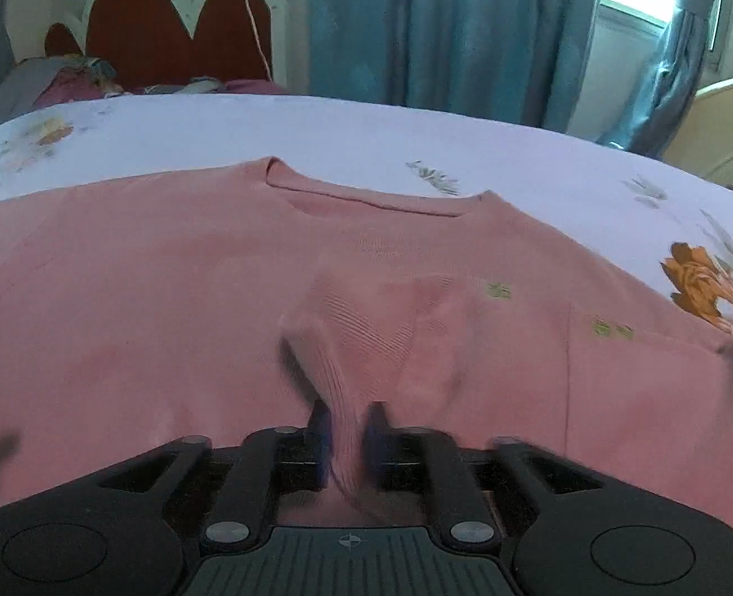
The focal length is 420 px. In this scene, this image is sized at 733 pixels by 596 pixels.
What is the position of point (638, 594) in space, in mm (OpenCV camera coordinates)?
(37, 39, 36)

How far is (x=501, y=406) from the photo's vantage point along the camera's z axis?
16.5 cm

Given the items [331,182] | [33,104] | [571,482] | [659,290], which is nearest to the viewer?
[571,482]

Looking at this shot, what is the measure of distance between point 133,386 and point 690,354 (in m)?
0.317

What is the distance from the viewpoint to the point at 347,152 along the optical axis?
14.54 inches

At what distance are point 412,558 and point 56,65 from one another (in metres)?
1.904

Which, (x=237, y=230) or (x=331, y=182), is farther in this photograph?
(x=331, y=182)

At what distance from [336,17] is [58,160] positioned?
3.394 ft

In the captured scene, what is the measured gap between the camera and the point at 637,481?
0.148 metres

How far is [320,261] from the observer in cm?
24.4

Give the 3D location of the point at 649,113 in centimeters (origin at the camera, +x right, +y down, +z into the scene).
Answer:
(84.3, -55.3, 93.7)

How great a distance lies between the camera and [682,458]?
15.4cm

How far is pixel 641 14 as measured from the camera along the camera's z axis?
33.02 inches

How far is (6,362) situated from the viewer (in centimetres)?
16.9

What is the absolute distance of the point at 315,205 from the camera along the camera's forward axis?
293mm

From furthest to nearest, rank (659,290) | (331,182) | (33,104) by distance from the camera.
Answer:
(33,104), (331,182), (659,290)

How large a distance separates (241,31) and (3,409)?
1.479 metres

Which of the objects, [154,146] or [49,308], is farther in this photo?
[154,146]

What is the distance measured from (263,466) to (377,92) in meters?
1.327

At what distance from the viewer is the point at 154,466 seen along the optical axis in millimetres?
76

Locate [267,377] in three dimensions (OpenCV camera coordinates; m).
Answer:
(-0.045, 0.036, 0.183)

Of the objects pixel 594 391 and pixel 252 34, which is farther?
pixel 252 34

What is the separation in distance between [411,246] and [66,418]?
21.8 centimetres
